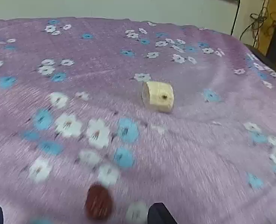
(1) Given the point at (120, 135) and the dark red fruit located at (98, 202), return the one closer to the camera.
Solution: The dark red fruit located at (98, 202)
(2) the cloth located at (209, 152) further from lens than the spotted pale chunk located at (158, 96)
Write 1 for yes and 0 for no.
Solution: 0
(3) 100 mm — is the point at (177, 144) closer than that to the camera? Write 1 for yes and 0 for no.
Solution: 0
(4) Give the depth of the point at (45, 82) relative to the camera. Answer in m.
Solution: Roughly 0.268 m
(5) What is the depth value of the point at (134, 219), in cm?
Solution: Roughly 15.0 cm
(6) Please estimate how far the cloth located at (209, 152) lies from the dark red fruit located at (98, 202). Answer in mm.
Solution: Roughly 110 mm
